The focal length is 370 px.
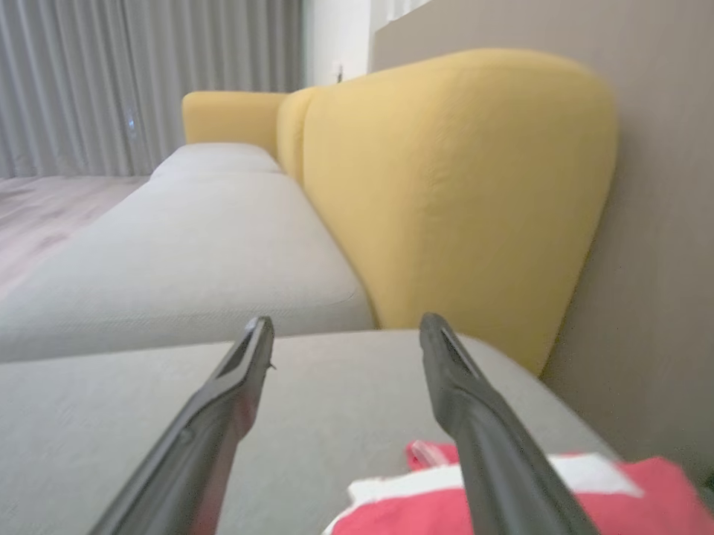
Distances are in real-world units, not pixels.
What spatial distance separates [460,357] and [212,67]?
12.044 ft

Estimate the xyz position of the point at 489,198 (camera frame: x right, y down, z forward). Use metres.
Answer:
(0.172, -0.089, 0.492)

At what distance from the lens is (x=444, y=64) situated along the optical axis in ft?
1.617

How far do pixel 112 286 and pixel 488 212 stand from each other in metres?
0.537

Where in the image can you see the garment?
[616, 502]

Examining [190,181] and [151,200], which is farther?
[190,181]

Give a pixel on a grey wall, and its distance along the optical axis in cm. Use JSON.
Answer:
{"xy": [705, 224], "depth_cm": 45.3}

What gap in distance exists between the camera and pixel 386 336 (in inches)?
16.78

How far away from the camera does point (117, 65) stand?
114.36 inches

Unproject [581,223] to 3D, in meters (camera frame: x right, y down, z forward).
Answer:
(0.321, -0.063, 0.540)

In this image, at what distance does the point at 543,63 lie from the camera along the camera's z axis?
48.7cm

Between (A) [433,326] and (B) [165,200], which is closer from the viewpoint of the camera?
(A) [433,326]

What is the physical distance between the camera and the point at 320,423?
0.898 ft

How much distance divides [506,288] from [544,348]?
0.562 feet

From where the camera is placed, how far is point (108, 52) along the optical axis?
285.6 centimetres

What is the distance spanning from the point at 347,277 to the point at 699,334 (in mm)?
485

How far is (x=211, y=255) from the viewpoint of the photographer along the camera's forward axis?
2.013 ft

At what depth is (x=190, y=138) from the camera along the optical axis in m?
2.578

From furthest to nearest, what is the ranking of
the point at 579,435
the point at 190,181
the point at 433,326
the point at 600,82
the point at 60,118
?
the point at 60,118, the point at 190,181, the point at 600,82, the point at 579,435, the point at 433,326
